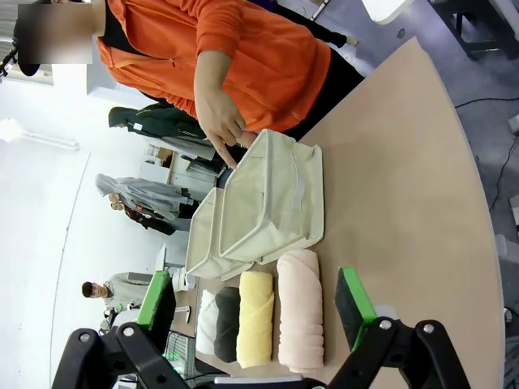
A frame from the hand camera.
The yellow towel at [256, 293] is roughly 71 mm across.
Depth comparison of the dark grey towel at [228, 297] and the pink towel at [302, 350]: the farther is the dark grey towel.
